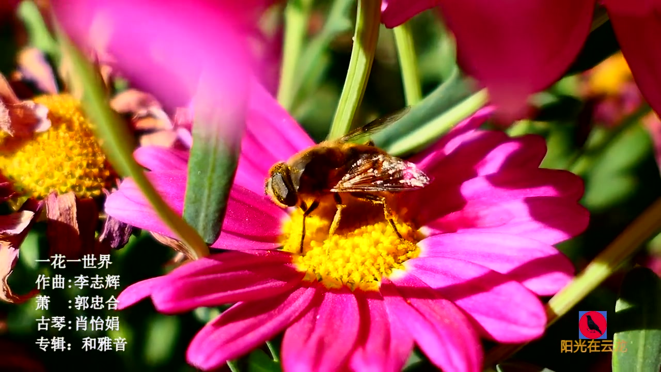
End to end, the pink flower @ 367,257 spans about 4.1 centimeters.
The estimated length of the hoverfly @ 344,174 is 1.4 centimeters.
Looking through the camera, the green stem @ 438,126 is about 9.7 centimeters away.
The true width of the magenta petal @ 174,196 is 0.7 centimeters.
